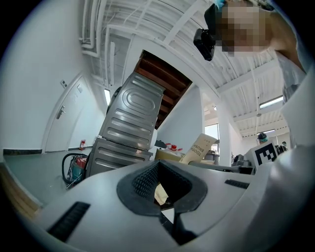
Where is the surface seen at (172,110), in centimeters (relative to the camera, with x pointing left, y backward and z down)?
(-45.0, -222.4, -42.0)

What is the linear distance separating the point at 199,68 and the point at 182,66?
0.430m

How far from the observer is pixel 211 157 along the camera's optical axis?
4.044ft

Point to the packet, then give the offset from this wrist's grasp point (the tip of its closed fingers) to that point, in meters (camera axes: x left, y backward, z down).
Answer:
(199, 146), offset (-0.095, -0.056, 0.002)

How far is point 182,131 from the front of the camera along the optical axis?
1555 mm

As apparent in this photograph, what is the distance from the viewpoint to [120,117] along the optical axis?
2.052 ft

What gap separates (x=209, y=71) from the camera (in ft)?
4.152

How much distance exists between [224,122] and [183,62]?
164.4cm

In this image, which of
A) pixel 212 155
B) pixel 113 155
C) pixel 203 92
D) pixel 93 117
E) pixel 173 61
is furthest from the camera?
pixel 93 117

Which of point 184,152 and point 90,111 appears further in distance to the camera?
point 90,111

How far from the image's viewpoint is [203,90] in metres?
1.531

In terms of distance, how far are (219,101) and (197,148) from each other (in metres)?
2.261

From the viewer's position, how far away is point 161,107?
1.973m

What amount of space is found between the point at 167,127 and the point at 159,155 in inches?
51.50

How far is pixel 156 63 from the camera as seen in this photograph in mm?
1297

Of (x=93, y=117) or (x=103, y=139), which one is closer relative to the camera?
(x=103, y=139)

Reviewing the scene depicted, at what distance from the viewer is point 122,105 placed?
0.654 m

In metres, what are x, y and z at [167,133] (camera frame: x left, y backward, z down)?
(-0.260, -2.051, 0.264)
